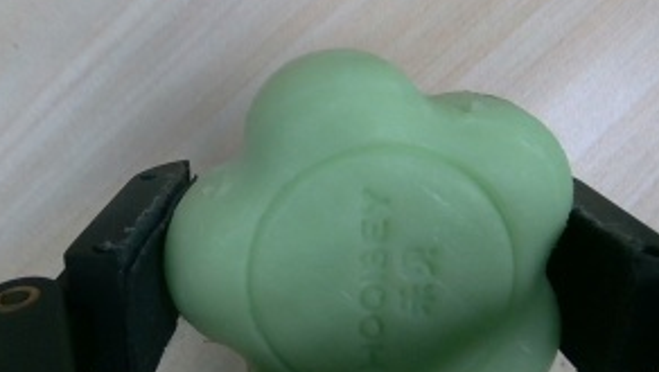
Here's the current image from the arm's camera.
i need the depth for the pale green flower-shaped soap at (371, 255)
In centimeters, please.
7.0 centimeters
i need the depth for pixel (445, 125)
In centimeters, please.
6.9 centimeters
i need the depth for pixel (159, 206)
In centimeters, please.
7.8 centimeters
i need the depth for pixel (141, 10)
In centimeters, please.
13.4 centimeters
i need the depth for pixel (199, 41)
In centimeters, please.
13.6 centimeters
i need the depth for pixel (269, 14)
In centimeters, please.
13.8 centimeters
